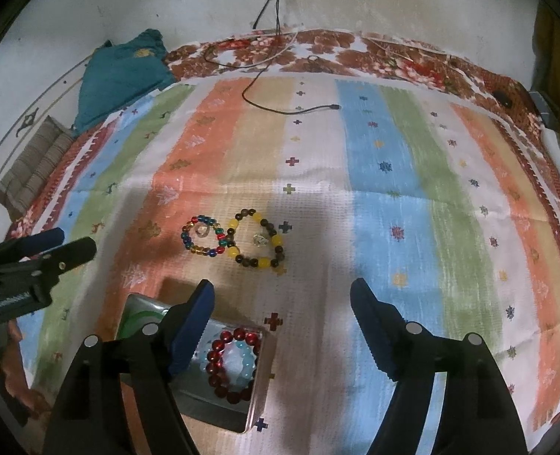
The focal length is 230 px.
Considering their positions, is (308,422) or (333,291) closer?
(308,422)

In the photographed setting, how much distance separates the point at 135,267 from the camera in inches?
10.24

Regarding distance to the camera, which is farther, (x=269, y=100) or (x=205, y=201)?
(x=269, y=100)

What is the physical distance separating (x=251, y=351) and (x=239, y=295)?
2.54 inches

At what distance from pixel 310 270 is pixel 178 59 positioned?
93.2 centimetres

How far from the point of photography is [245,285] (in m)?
0.248

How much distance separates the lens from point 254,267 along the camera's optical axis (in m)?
0.258

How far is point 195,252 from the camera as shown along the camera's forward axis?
0.274 metres

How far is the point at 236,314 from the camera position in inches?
9.15

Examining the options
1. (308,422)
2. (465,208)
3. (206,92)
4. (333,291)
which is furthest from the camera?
(206,92)

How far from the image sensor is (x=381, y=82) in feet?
1.609

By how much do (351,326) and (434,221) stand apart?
0.186m

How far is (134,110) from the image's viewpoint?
495mm

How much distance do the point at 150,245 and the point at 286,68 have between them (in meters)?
0.592

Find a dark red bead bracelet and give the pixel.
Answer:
(227,366)

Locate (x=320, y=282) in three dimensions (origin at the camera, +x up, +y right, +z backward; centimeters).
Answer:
(-6.0, 4.4, -24.0)

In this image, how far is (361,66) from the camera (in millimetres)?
538

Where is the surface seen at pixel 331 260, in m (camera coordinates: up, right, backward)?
(-0.038, 0.058, -0.252)
